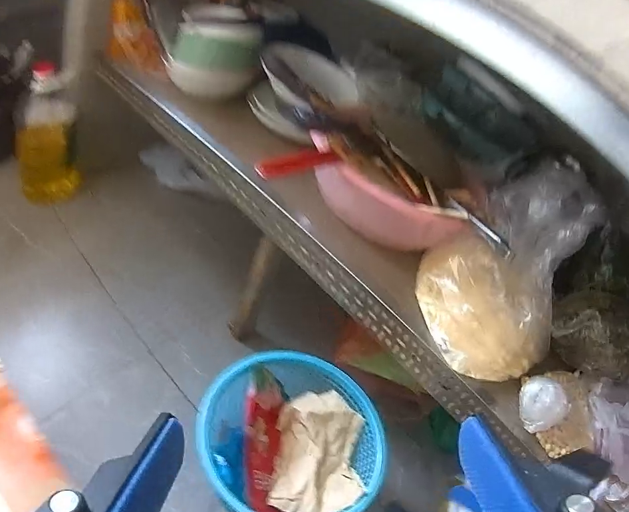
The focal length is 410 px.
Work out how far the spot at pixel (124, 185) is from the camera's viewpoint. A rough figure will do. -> approx. 39 in
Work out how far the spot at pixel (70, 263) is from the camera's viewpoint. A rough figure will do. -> approx. 31 in
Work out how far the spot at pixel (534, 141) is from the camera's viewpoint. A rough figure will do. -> approx. 25 in
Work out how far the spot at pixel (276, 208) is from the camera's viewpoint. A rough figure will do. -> approx. 22 in
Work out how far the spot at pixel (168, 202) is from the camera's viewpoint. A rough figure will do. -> approx. 39 in
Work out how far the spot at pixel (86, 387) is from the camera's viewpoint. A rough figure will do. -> approx. 25 in
